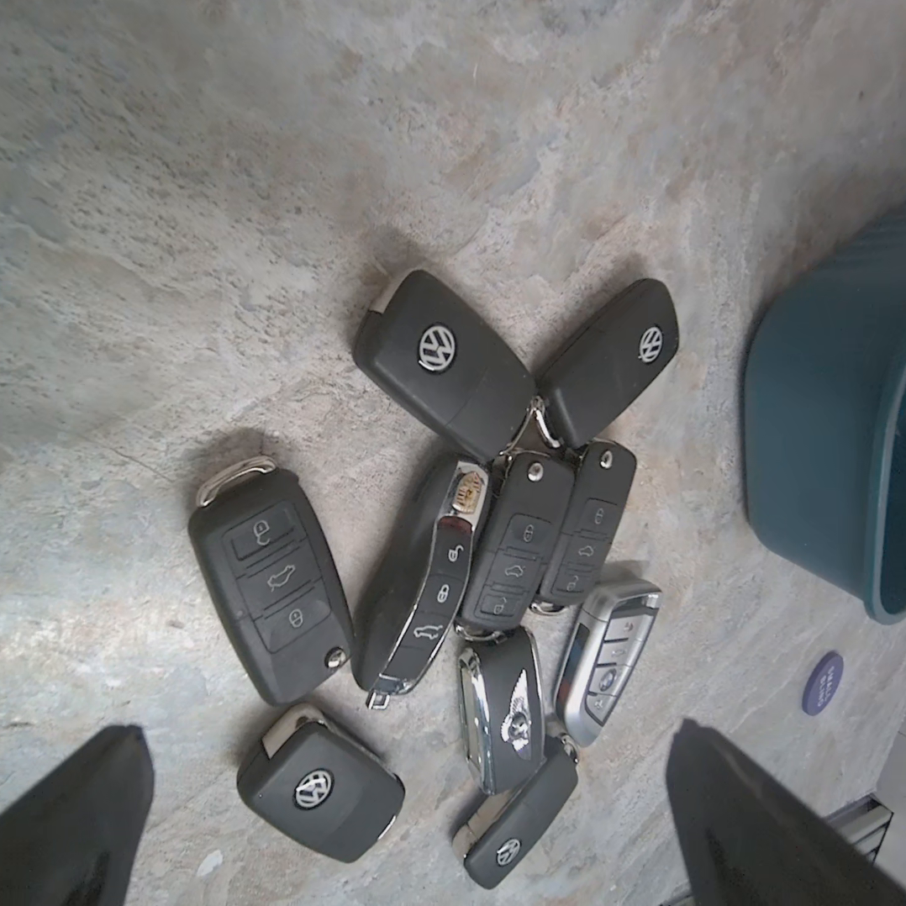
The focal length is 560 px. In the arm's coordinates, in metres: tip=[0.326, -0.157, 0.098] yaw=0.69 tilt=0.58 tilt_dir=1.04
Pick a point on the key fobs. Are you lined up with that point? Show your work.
Key fobs: pixel (516, 545)
Going straight down, the gripper lands at: (275, 561)
Error right in the image ~ 0.084 m
Error up in the image ~ -0.016 m, ignoring height (the point only appears above the landing spot because of the viewpoint)
Image right, in the arm's axes = (cos(yaw), sin(yaw)) = (cos(0.69), sin(0.69)) = (0.771, 0.637)
Image up, in the arm's axes = (-sin(yaw), cos(yaw)) = (-0.637, 0.771)
Move = error right * image right + error up * image up = 0.084 * (0.771, 0.637) + (-0.016) * (-0.637, 0.771) = (0.075, 0.041) m
Goal = tip + move = (0.326, -0.157) + (0.075, 0.041) = (0.401, -0.116) m
Distance to move = sqrt(0.075**2 + 0.041**2) = 0.085 m
Lined up (within 0.02 m)? 0.085 >= 0.02, so no
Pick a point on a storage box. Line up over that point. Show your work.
Storage box: pixel (850, 422)
Going straight down, the gripper lands at: (275, 561)
Error right in the image ~ 0.221 m
Error up in the image ~ 0.015 m
Image right, in the arm's axes = (cos(yaw), sin(yaw)) = (cos(0.69), sin(0.69)) = (0.771, 0.637)
Image up, in the arm's axes = (-sin(yaw), cos(yaw)) = (-0.637, 0.771)
Move = error right * image right + error up * image up = 0.221 * (0.771, 0.637) + 0.015 * (-0.637, 0.771) = (0.161, 0.152) m
Goal = tip + move = (0.326, -0.157) + (0.161, 0.152) = (0.487, -0.005) m
Distance to move = sqrt(0.161**2 + 0.152**2) = 0.221 m
Lined up to begin with (within 0.02 m)? 0.221 >= 0.02, so no
